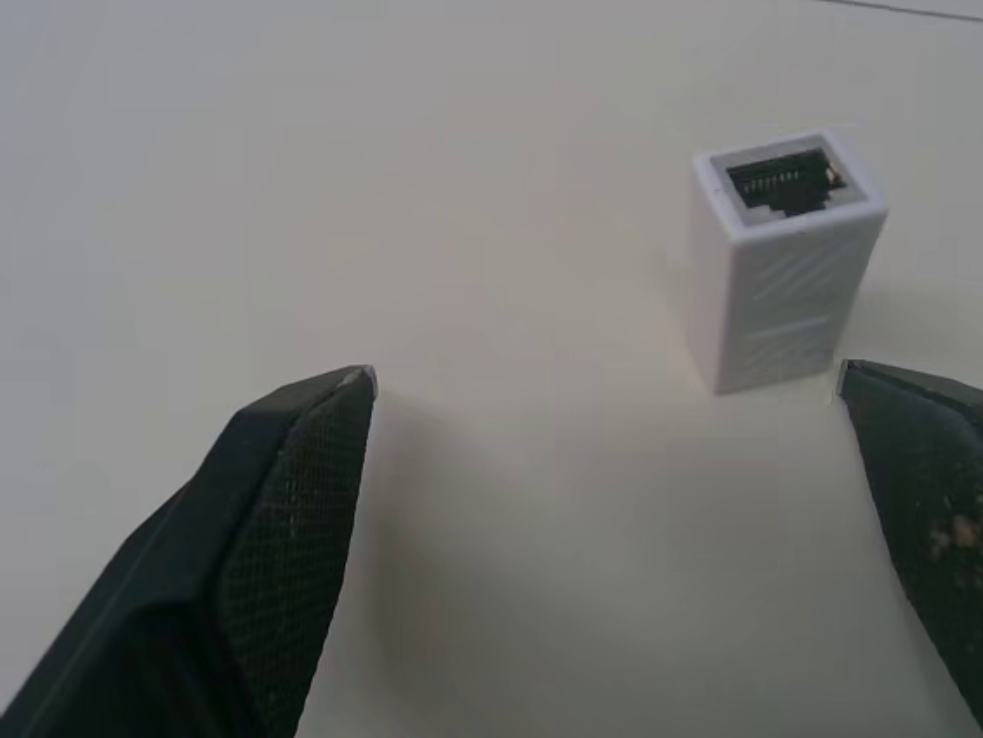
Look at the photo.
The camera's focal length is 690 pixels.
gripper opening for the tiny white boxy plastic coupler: 2.3cm.
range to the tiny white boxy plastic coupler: 8.6cm.
